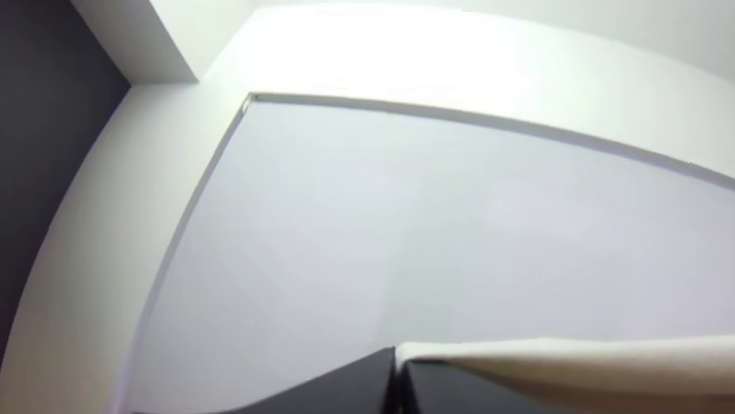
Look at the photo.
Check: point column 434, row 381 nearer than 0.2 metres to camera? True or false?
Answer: true
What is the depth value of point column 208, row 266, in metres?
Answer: 0.805 metres
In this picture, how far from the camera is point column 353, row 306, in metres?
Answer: 0.691 metres
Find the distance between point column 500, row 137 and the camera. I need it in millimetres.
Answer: 810 millimetres
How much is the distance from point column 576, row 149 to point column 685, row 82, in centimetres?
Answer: 50.4 centimetres
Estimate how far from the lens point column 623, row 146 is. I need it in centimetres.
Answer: 72.6 centimetres
